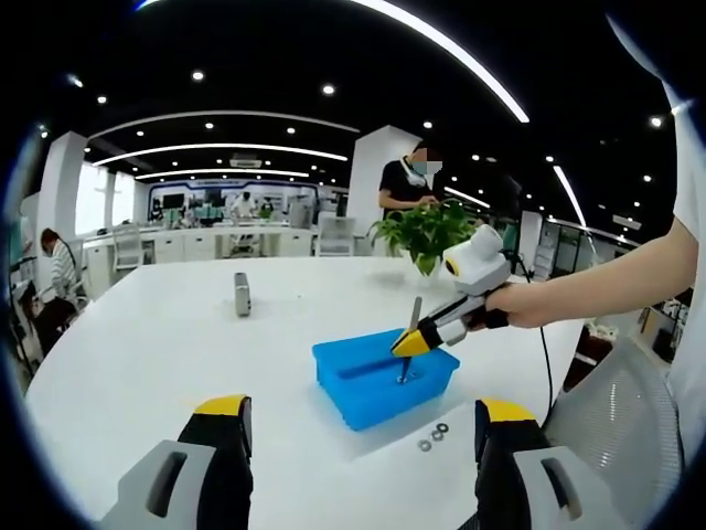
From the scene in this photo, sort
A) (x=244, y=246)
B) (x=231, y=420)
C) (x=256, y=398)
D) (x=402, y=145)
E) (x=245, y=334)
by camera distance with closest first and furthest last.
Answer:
(x=231, y=420), (x=256, y=398), (x=245, y=334), (x=402, y=145), (x=244, y=246)

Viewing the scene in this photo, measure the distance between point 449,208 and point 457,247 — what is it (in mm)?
548

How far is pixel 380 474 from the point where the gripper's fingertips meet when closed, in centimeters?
13.1

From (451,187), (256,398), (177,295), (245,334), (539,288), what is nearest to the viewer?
(539,288)

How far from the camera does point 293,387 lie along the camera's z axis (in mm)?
279

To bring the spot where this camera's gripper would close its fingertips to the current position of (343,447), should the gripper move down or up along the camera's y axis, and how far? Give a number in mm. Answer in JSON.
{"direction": "down", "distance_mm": 106}

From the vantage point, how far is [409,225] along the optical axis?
2.447 ft

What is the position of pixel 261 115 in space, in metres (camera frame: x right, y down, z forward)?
(-1.573, -2.598, 2.524)

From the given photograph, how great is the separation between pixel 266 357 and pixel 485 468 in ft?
1.122

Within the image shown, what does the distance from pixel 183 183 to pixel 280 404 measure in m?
5.961

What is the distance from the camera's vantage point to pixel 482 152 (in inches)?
118.84

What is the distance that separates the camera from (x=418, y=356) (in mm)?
348

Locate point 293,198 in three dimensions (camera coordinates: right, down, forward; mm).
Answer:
(-1629, -2019, 4779)

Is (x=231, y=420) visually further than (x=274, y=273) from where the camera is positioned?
No

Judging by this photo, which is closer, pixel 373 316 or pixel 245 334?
pixel 245 334

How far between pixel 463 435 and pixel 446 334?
0.424 feet

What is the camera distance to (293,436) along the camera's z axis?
0.662 feet

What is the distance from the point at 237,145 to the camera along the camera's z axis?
3410 millimetres

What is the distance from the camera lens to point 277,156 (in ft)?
14.206

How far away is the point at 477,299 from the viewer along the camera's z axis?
0.255 m

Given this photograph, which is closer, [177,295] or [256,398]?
[256,398]

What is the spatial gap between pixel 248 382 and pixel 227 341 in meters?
0.119

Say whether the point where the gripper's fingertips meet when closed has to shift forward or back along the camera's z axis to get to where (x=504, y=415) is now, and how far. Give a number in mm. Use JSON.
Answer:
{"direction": "back", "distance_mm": 36}

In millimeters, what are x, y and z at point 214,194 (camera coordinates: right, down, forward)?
(-3340, -2050, 4024)

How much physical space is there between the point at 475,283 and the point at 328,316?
346mm

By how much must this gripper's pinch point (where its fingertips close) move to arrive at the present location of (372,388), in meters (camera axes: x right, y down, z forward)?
(0.004, 0.077, 0.180)

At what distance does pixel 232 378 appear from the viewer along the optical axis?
0.874 feet
